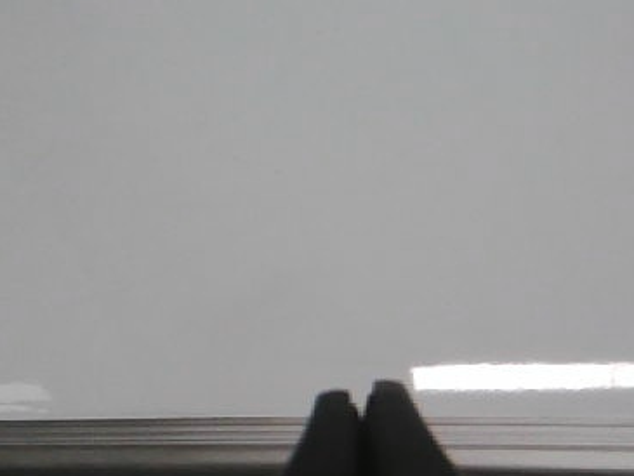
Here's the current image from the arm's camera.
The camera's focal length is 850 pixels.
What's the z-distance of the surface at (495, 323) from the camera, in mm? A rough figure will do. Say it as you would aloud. three hundred six millimetres
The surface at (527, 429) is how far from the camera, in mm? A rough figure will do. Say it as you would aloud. two hundred ninety-seven millimetres
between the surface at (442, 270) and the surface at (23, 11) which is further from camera the surface at (23, 11)
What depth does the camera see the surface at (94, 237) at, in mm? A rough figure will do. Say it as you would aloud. three hundred forty-three millimetres
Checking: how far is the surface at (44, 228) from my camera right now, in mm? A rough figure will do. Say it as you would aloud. three hundred forty-eight millimetres
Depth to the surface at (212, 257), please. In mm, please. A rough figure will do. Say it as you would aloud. three hundred thirty-one millimetres
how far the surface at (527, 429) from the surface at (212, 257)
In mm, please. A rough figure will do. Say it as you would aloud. one hundred thirty-three millimetres
